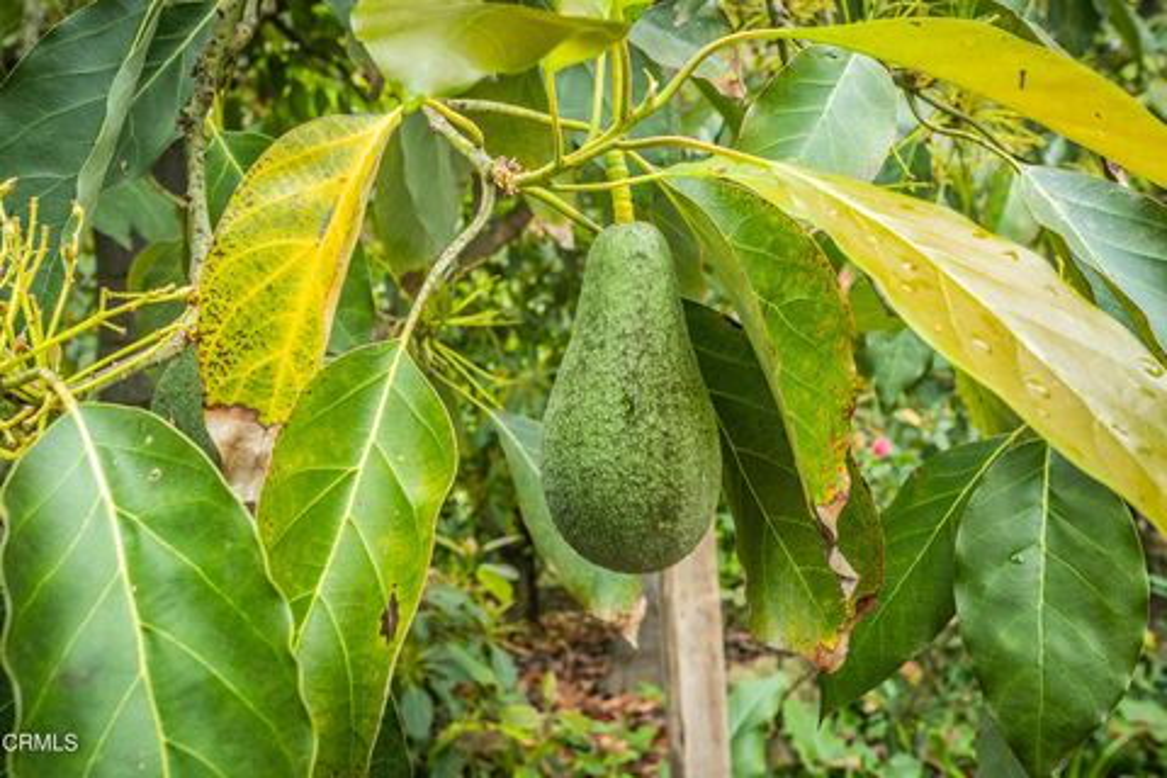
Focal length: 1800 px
[INFO] the green avocado fruit near (630, 414) overall length: 12.1cm
[INFO] width of the avocado stem: 0.6cm
[INFO] the green leaf near (774, 509) span: 14.0cm
[INFO] width of the thin twig near (448, 258) in scene: 0.6cm
[INFO] the green avocado fruit near (630, 414) distance from viewpoint: 61.7cm
[INFO] the thin twig near (448, 258) end-to-end length: 6.3cm
